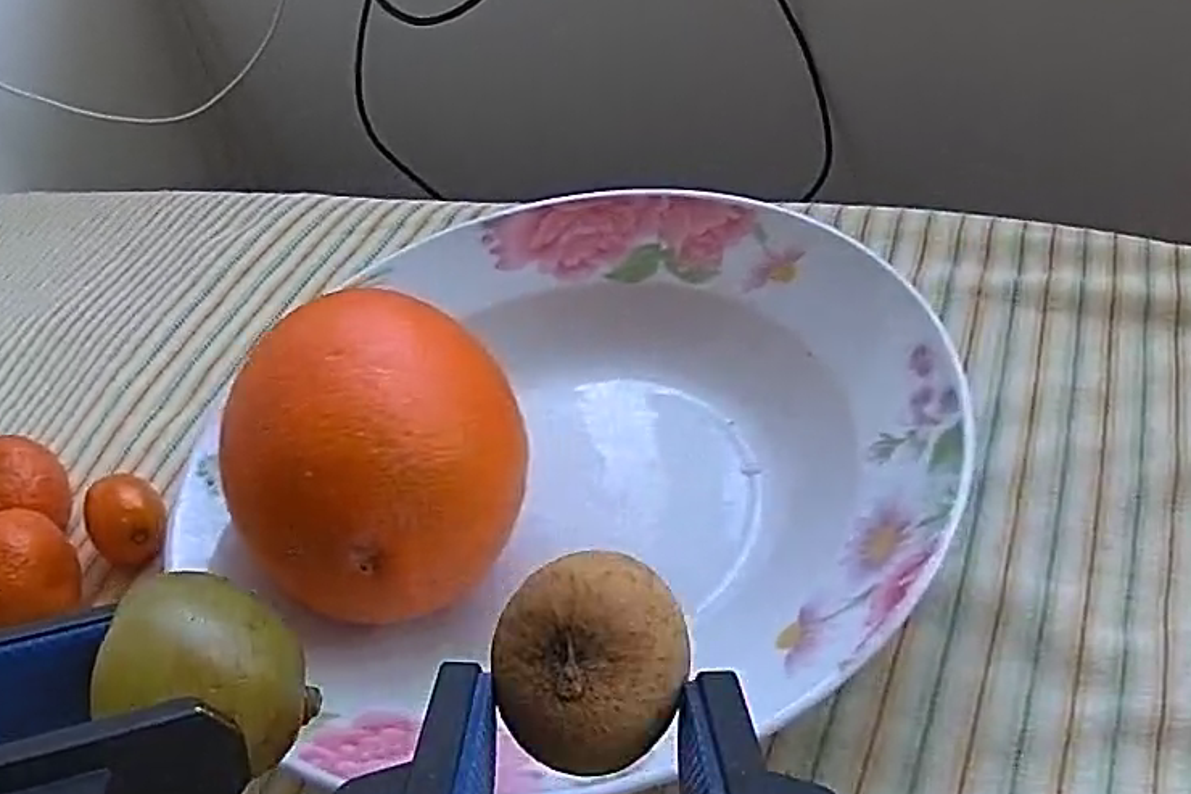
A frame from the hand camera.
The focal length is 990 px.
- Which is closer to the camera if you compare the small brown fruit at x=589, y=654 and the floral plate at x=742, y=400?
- The small brown fruit
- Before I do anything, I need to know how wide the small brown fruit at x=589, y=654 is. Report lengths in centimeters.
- Approximately 2.4 centimeters
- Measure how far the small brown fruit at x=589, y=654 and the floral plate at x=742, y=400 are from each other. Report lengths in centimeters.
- Approximately 13.4 centimeters
